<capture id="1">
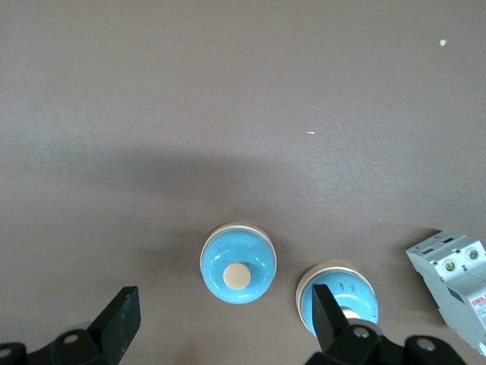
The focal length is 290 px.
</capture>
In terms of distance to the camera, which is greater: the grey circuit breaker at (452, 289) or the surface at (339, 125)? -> surface at (339, 125)
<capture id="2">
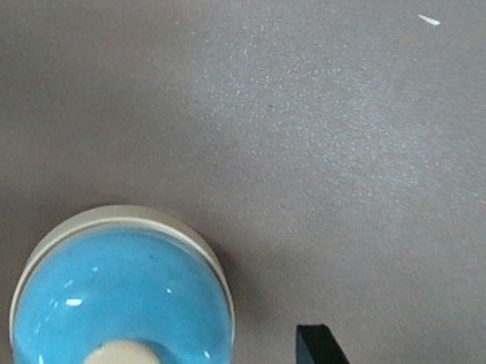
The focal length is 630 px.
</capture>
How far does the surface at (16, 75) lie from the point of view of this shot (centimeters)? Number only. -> 17.1
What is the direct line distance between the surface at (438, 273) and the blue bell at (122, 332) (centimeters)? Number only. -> 10.0
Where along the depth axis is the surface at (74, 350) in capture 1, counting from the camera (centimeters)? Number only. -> 9.7
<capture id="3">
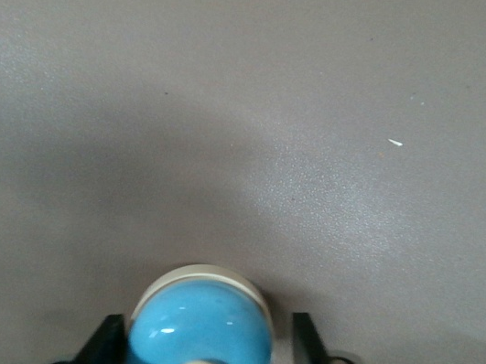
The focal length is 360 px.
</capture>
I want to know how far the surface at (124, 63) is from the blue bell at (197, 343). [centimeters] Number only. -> 11.9
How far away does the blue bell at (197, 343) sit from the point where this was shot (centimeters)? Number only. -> 12.0
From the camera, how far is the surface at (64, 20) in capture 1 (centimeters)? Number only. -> 25.3
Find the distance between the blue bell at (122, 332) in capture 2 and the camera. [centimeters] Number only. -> 15.0
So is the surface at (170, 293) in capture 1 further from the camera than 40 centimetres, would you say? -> Nope.
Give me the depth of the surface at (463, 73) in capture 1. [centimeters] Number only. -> 23.8
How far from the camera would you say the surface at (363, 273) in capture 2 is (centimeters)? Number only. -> 19.8
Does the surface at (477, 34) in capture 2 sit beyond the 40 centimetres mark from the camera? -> Nope.
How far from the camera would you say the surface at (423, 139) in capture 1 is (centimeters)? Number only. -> 24.1
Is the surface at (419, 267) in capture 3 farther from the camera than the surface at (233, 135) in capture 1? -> Nope.
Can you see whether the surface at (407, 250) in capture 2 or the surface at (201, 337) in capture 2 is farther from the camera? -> surface at (407, 250) in capture 2
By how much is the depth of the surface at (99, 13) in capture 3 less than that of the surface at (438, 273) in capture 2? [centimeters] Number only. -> 4.8
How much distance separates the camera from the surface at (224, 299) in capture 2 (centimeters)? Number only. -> 17.6
